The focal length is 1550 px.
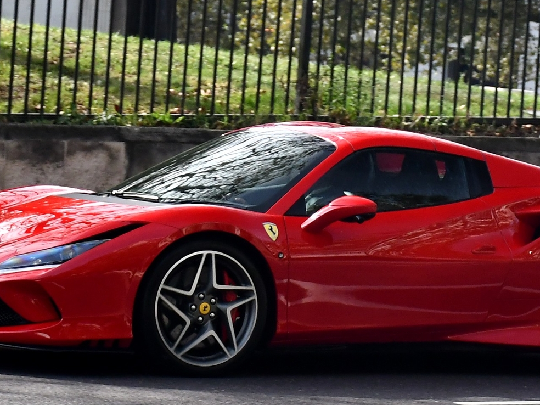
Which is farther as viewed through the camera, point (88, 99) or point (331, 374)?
point (88, 99)

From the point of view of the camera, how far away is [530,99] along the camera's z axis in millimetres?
15930

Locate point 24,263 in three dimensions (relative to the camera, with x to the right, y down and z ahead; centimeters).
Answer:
(-116, 29, 736)

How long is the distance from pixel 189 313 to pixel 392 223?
1.22m

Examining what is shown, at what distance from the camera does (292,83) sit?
14.3 meters

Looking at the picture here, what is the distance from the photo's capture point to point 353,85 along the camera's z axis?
46.6 ft

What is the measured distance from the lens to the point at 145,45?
58.7 ft

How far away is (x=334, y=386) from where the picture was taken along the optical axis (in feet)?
25.9

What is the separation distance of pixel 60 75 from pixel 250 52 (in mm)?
13832

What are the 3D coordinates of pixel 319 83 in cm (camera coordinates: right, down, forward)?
(45, -108, 1415)

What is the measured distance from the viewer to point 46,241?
7494 mm

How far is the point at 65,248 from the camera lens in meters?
7.42

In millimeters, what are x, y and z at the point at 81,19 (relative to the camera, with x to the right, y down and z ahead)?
(-1482, -1438, 12164)

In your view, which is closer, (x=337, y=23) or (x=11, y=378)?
(x=11, y=378)

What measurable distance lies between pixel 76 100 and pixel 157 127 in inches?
29.5

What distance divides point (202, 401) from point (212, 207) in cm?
109

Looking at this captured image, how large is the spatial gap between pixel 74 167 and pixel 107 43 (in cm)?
252

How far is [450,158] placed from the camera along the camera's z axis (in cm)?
851

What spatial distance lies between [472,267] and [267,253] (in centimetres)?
123

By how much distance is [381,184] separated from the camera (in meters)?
8.28

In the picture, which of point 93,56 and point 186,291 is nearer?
point 186,291
